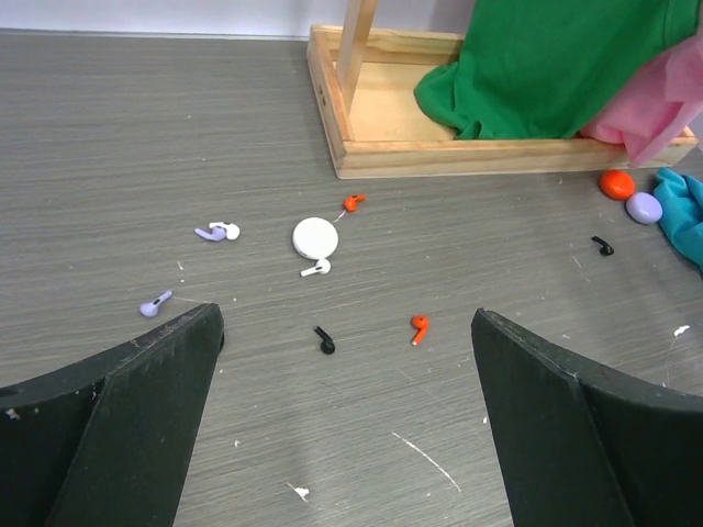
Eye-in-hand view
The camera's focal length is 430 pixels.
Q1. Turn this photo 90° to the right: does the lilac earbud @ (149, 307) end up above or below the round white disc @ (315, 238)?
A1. Above

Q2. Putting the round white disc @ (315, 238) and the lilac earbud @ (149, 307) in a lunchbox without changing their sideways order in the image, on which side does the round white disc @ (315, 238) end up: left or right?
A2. Right

